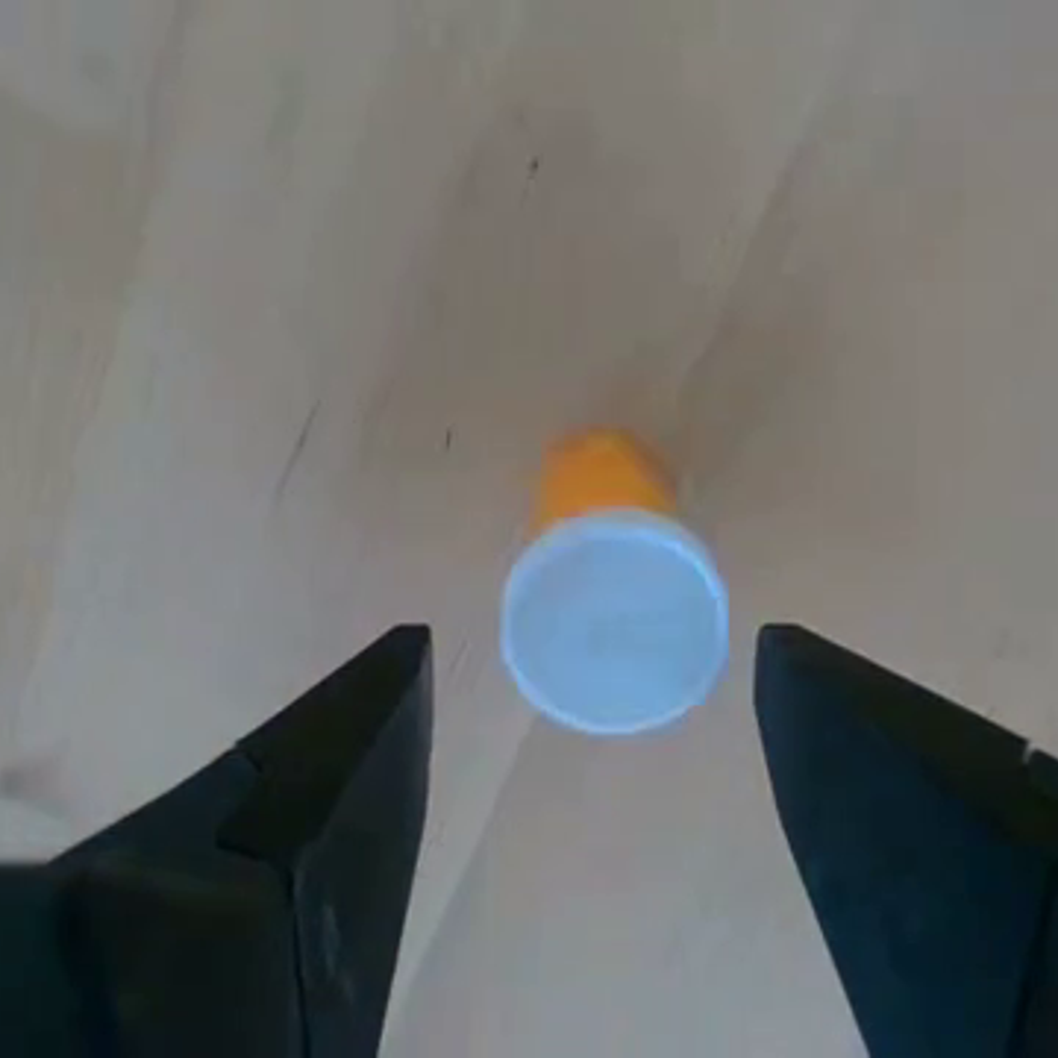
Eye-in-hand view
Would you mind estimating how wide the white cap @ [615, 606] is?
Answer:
Roughly 1.0 inches
